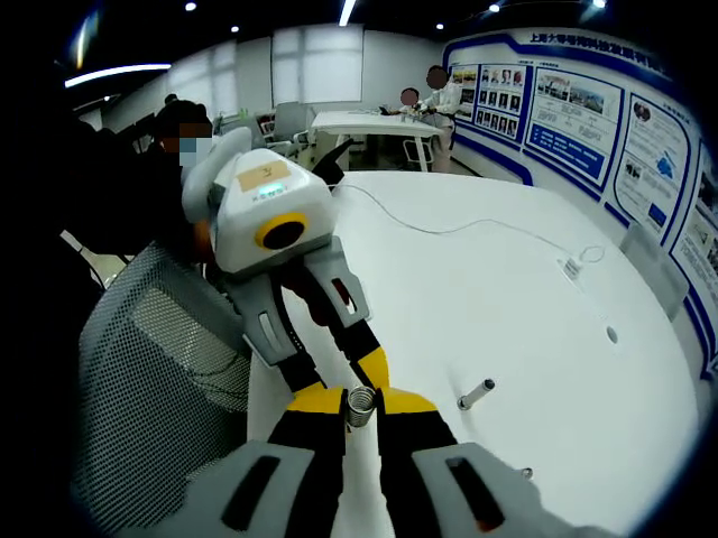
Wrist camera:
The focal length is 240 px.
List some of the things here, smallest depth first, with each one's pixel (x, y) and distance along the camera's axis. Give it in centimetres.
- metal cylinder: [361, 399]; 11.8 cm
- metal cylinder: [467, 401]; 19.5 cm
- white desk: [343, 123]; 174.9 cm
- gray mesh chair: [290, 131]; 223.3 cm

